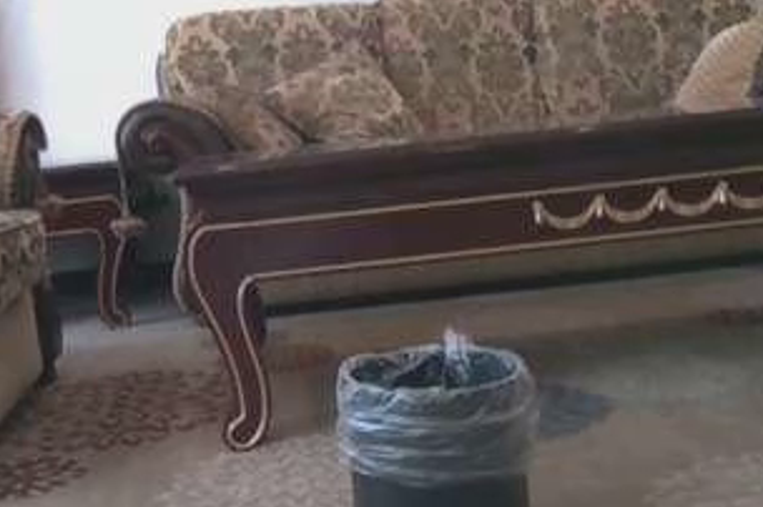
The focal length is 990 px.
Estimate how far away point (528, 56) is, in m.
3.413
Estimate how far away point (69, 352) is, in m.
2.756
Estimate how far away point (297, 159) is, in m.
1.663
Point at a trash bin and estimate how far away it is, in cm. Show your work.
Location: (435, 420)
Opposite edges: (352, 471), (525, 471)
Size in pixels = 525 - 352 = 173 px
Physical size: about 19.8 cm
Distance = focal length * physical size / size in pixels = 990 * 19.8 / 173 = 113.3 cm
